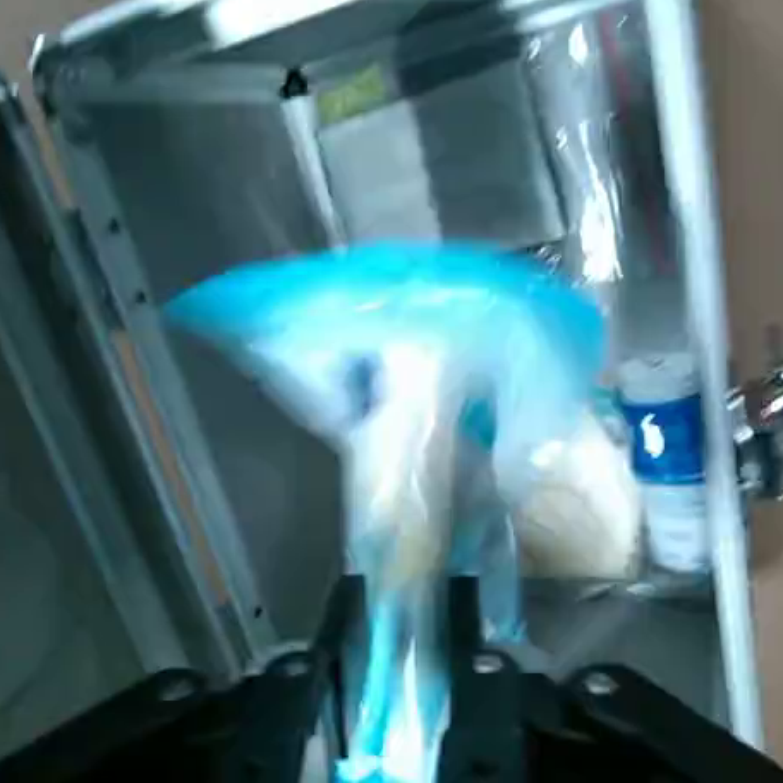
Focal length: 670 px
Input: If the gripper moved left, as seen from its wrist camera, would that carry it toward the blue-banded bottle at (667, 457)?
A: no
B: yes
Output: A
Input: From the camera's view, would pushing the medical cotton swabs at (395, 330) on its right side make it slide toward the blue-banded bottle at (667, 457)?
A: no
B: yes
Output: A
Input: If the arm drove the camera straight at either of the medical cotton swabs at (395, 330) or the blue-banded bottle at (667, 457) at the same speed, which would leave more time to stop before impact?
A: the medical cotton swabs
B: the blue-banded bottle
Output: B
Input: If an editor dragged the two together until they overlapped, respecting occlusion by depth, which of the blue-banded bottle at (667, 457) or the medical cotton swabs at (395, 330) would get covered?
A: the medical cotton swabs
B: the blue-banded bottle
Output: B
